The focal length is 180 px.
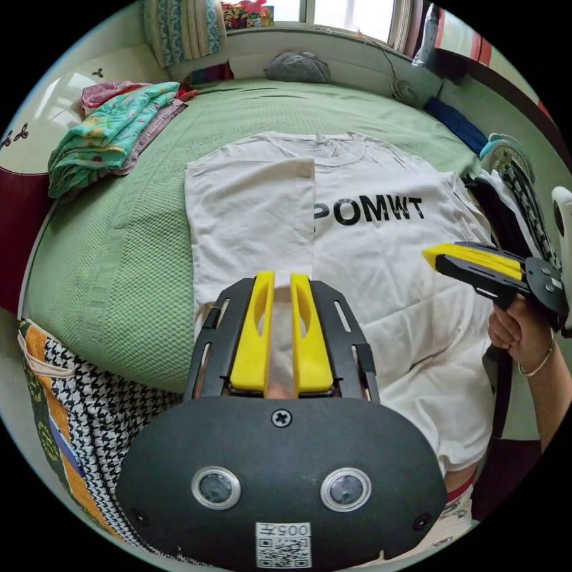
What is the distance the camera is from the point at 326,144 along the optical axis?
28.8 centimetres

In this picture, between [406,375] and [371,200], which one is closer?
[406,375]

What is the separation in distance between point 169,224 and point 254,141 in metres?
0.224

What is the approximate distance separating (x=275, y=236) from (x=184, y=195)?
174mm

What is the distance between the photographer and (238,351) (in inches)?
2.91

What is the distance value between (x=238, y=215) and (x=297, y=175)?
11.6 centimetres

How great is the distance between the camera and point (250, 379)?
0.210 ft

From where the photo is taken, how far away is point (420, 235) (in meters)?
0.238

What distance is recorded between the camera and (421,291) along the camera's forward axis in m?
0.206

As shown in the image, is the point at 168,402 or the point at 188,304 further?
the point at 168,402

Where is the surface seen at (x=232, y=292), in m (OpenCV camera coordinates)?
(-0.032, 0.004, 0.102)

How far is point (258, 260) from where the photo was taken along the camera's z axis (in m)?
0.212

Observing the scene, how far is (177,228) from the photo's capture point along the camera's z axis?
226 mm

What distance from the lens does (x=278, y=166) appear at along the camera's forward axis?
25.0cm

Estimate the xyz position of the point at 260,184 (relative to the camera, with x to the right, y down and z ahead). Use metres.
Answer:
(-0.038, -0.151, 0.236)

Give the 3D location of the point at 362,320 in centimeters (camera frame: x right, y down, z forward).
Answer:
(9.2, 4.2, 20.1)

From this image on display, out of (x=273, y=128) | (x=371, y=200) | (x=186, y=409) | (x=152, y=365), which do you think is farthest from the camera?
(x=273, y=128)

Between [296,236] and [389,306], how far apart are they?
0.151 metres

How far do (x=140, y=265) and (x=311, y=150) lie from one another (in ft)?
1.169

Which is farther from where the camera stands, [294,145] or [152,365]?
[294,145]

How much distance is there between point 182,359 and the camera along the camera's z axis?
7.27 inches

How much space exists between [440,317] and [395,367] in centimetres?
10.3

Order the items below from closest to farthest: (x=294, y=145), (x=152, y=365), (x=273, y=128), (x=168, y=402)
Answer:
(x=152, y=365)
(x=294, y=145)
(x=273, y=128)
(x=168, y=402)
